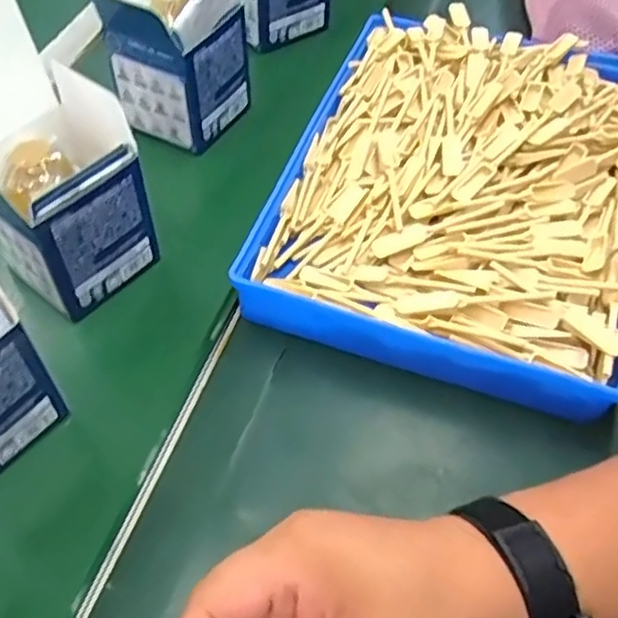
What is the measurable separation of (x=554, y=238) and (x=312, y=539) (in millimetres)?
277

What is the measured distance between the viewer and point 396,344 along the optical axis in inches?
15.75

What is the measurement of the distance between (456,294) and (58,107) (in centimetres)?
28.3

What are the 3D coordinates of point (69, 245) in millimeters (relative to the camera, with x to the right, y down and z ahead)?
(-145, -38, 399)

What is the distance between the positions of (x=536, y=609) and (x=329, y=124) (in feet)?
1.199

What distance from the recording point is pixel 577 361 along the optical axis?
398 mm

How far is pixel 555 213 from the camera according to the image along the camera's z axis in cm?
45.9

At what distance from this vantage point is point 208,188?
23.29 inches

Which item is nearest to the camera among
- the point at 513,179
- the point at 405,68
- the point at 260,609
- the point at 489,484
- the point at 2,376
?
the point at 260,609

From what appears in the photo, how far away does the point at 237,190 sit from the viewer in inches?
24.11

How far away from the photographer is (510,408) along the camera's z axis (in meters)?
0.408

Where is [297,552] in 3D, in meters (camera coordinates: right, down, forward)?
(-0.005, 0.093, 0.257)

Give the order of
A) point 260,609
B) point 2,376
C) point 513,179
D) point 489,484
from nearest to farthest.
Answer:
point 260,609 < point 2,376 < point 489,484 < point 513,179

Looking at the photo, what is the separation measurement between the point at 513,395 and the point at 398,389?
0.211 feet

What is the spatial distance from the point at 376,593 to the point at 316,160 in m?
0.318

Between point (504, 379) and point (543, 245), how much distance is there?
0.337 feet

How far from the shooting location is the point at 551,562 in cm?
27.4

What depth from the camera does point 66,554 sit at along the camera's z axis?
1.210 feet

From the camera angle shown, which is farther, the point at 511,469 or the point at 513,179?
the point at 513,179

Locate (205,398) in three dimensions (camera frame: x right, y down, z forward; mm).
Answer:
(-63, 54, 406)

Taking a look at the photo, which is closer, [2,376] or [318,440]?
[2,376]

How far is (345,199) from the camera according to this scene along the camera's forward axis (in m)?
0.477

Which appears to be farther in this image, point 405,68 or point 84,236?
point 405,68
